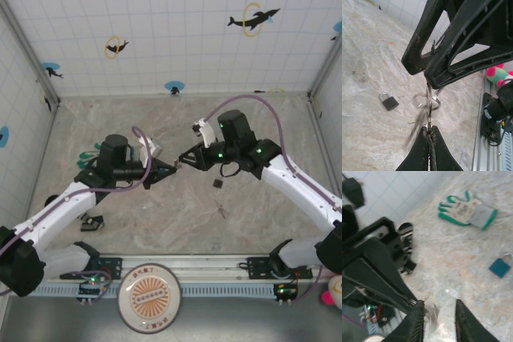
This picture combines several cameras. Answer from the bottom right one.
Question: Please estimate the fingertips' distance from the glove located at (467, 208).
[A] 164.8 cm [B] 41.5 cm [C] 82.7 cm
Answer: [B] 41.5 cm

